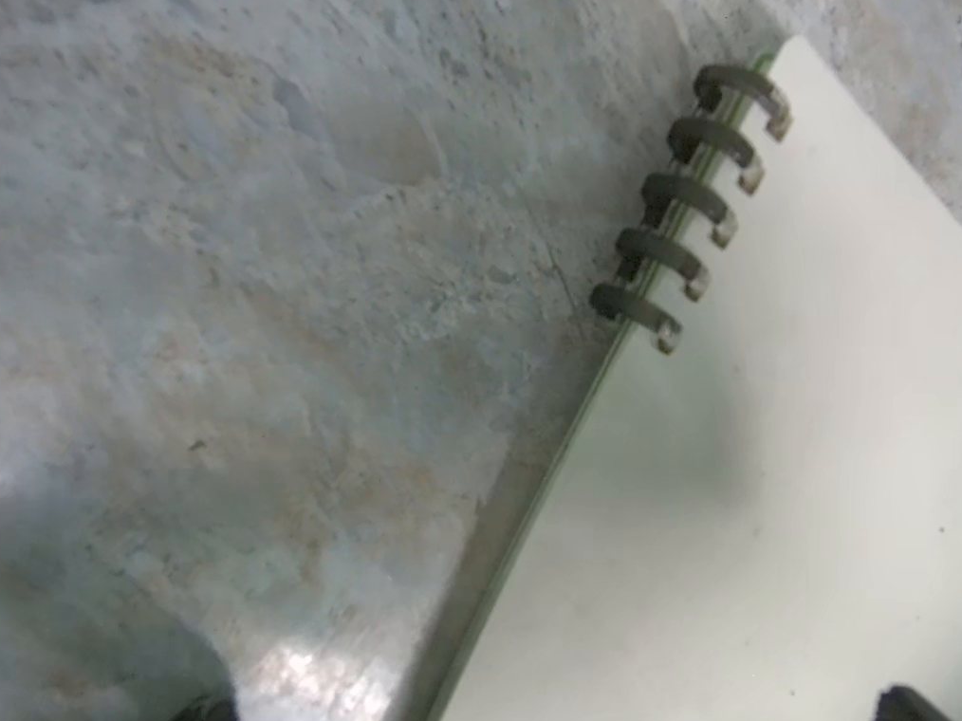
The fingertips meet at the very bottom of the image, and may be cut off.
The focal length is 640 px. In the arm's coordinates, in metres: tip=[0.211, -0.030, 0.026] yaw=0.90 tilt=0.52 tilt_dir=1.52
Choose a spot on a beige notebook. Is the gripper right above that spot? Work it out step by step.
Beige notebook: pixel (831, 510)
Going straight down, the gripper lands at: (501, 633)
Offset right in the image: about 0.077 m
Offset up in the image: about 0.009 m
Image right, in the arm's axes = (cos(yaw), sin(yaw)) = (cos(0.90), sin(0.90)) = (0.622, 0.783)
Image up, in the arm's axes = (-sin(yaw), cos(yaw)) = (-0.783, 0.622)
Move = offset right * image right + offset up * image up = 0.077 * (0.622, 0.783) + 0.009 * (-0.783, 0.622) = (0.041, 0.066) m
Goal = tip + move = (0.211, -0.030) + (0.041, 0.066) = (0.252, 0.036) m
Length of the move = sqrt(0.041^2 + 0.066^2) = 0.078 m
Lined up (within 0.02 m)? 0.078 >= 0.02, so no
